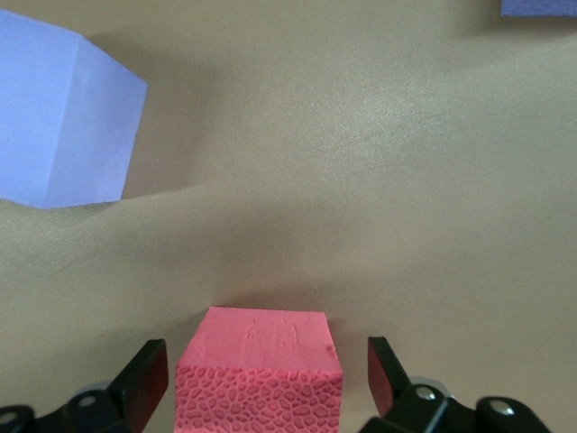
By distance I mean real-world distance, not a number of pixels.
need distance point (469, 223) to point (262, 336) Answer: about 119 mm
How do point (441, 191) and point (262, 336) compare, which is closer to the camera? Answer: point (262, 336)
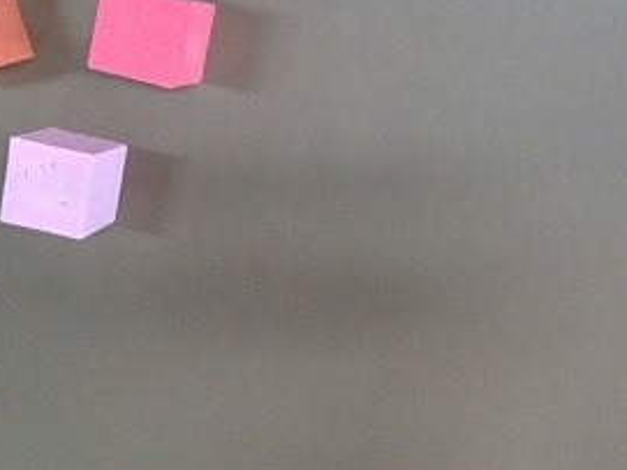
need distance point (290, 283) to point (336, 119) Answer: about 133 mm
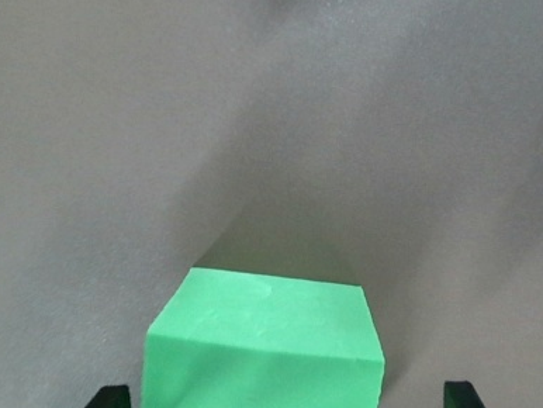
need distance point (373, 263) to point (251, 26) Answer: about 93 mm
